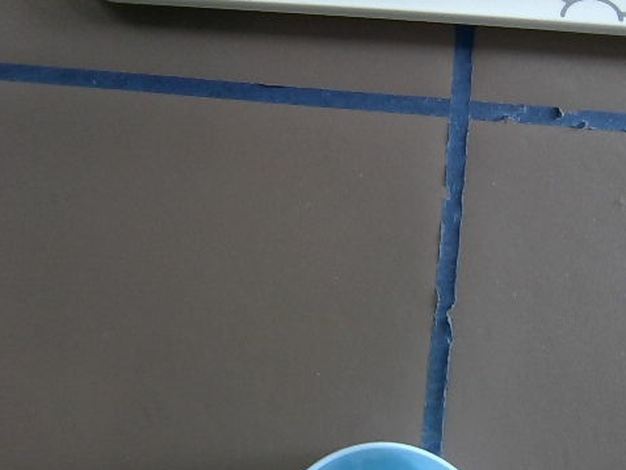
Q1. What's the depth of the spot at pixel (x=271, y=320) in this frame? Round it.
A1. Roughly 0.29 m.

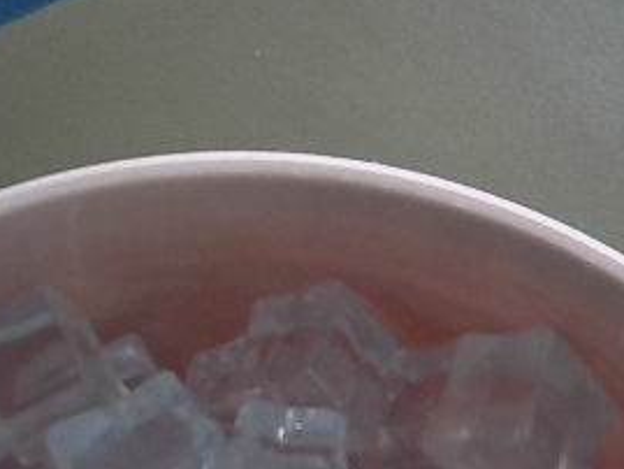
Q2. What's the depth of the spot at pixel (x=576, y=249) in this frame? Round it.
A2. Roughly 0.15 m.

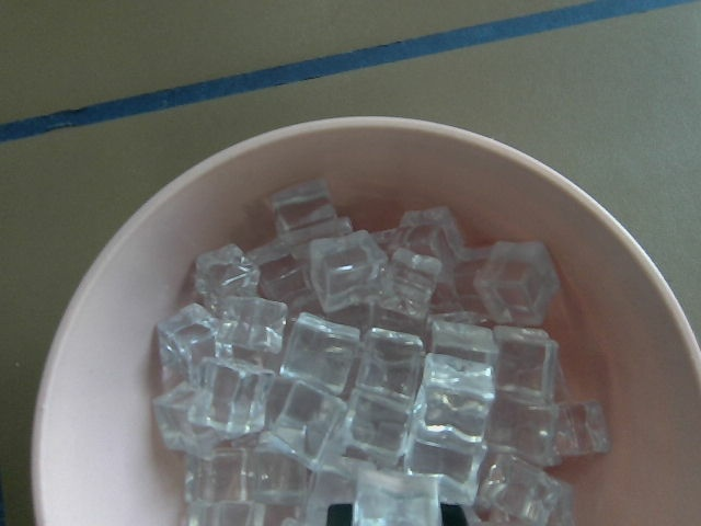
Q3. What's the depth of the spot at pixel (x=504, y=292) in this frame? Round it.
A3. Roughly 0.19 m.

